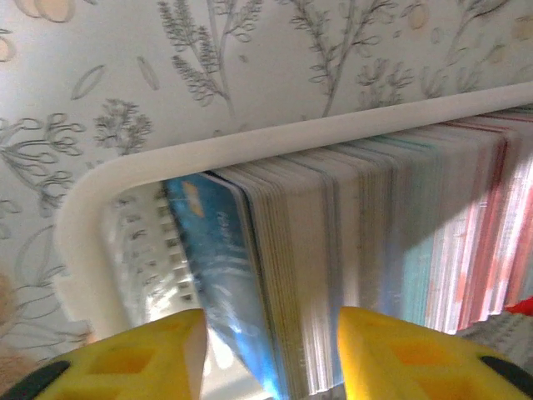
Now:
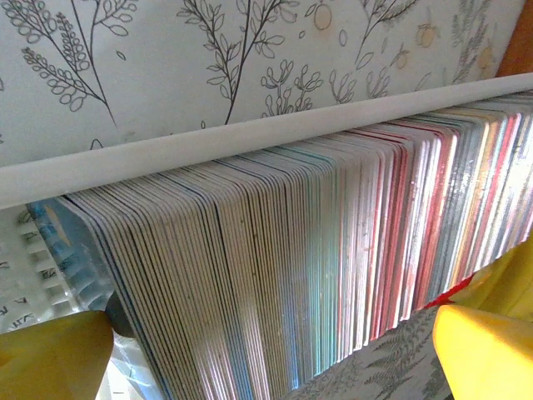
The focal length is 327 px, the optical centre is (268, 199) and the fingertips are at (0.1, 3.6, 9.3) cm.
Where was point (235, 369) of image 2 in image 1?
[332, 335]
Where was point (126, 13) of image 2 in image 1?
[249, 23]
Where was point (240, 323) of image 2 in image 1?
[341, 292]
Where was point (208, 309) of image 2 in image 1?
[318, 275]
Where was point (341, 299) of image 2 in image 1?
[433, 282]
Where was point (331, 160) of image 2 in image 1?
[434, 148]
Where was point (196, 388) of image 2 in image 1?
[298, 347]
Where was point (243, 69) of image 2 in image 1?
[341, 68]
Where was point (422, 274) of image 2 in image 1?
[516, 268]
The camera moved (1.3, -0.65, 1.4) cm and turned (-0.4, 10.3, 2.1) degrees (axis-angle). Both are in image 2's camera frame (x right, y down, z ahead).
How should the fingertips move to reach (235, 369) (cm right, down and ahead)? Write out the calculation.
Match in image 1: (332, 335)
Lens distortion: small
Without the rotation = (332, 335) rotated by (0.4, -10.3, -2.1) degrees = (277, 328)
Shift in x = 277 - 235 = 42 px
Pixels from centre = 277 - 268 = 9 px
Depth = (focal length * move right - pixels from centre * move ahead) / shift = (327 * 1.3 - 9 * 1.4) / 42 = (425.1 - 12.6) / 42 = 412.5 / 42 = 9.8 cm
Right of the camera = (x - centre x) * depth / focal length = (235 - 268) * 9.8 / 327 = -1.0 cm
Down from the camera = (y - centre y) * depth / focal length = (369 - 199) * 9.8 / 327 = 5.1 cm
From the fingertips = (right, down, depth) - fingertips = (-1.0, 5.1, 9.8) - (0.1, 3.6, 9.3) = (-1.1, 1.5, 0.5) cm
Is that point where the fingertips would close? maybe
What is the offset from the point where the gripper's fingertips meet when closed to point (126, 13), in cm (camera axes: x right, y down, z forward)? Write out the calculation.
Match in image 1: (249, 23)
Lens distortion: small
Without the rotation = (249, 23) rotated by (0.4, -10.3, -2.1) degrees = (182, 17)
Shift in x = 182 - 126 = 56 px
Pixels from centre = 182 - 268 = -86 px
Depth = (focal length * move right - pixels from centre * move ahead) / shift = (327 * 1.3 - (-86) * 1.4) / 56 = (425.1 - (-120.4)) / 56 = 545.5 / 56 = 9.7 cm
Right of the camera = (x - centre x) * depth / focal length = (126 - 268) * 9.7 / 327 = -4.2 cm
Down from the camera = (y - centre y) * depth / focal length = (13 - 199) * 9.7 / 327 = -5.5 cm
From the fingertips = (right, down, depth) - fingertips = (-4.2, -5.5, 9.7) - (0.1, 3.6, 9.3) = (-4.3, -9.1, 0.4) cm
Is that point where the fingertips would close? no
